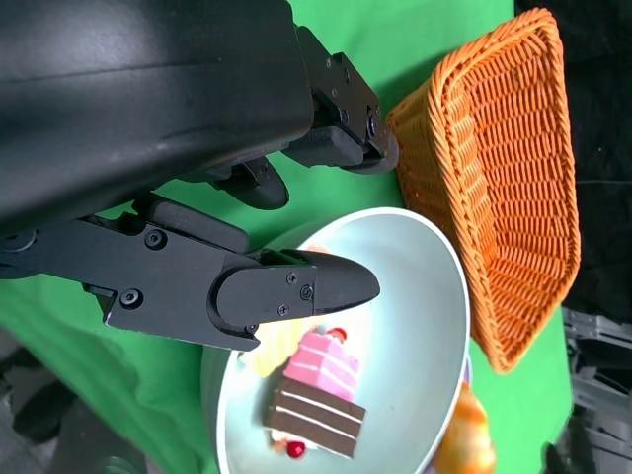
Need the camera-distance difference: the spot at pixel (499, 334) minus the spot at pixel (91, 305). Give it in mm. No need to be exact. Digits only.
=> 178
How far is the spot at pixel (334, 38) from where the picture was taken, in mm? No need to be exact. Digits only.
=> 303
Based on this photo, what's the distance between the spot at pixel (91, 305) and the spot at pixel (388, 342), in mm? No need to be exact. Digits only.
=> 229
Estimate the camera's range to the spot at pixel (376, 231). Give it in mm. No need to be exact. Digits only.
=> 268
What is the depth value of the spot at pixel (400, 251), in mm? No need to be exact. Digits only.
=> 289
